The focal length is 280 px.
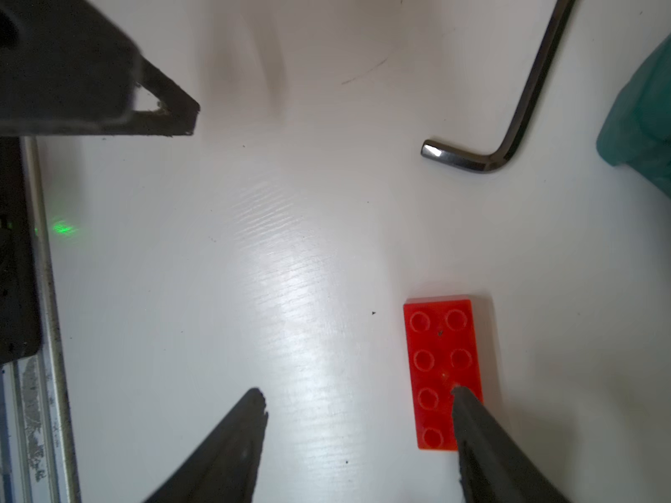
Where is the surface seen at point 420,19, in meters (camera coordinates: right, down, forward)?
(0.050, -0.126, 0.159)

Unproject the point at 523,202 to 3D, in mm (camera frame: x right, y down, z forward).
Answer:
(96, -23, 139)

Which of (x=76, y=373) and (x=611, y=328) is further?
(x=76, y=373)

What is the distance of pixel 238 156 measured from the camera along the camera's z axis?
7.58 inches

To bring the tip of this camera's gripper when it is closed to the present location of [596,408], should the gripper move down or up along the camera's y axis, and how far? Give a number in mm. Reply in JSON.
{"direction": "down", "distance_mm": 20}

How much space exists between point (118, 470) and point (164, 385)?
0.229 feet

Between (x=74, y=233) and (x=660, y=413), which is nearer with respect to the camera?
(x=660, y=413)

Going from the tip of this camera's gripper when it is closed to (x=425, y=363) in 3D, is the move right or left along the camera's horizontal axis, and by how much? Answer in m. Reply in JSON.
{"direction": "right", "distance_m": 0.039}

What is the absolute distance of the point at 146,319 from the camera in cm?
21.1

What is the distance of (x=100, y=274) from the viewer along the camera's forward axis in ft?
0.75

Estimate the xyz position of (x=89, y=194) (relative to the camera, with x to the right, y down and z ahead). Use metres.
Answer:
(-0.196, -0.043, 0.237)

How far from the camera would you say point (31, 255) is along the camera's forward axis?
0.835 feet

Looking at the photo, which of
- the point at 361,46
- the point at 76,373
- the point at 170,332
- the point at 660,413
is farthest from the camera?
the point at 76,373

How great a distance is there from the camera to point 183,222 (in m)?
0.20

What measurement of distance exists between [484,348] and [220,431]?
12.6cm

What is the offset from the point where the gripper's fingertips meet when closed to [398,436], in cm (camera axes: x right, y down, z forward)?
(2.9, 4.5, 5.9)

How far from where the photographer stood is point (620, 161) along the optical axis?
0.12 metres

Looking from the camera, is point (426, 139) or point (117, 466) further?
point (117, 466)

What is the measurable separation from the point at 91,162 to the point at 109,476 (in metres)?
0.22

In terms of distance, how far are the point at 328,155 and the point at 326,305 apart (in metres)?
0.09

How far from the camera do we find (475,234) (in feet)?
0.48

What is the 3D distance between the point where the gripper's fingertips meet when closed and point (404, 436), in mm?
80

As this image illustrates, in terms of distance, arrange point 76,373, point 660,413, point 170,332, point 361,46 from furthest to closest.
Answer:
1. point 76,373
2. point 170,332
3. point 361,46
4. point 660,413

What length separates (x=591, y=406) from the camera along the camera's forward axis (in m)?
0.13

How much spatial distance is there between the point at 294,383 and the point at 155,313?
114 millimetres

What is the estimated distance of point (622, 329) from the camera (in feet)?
0.41
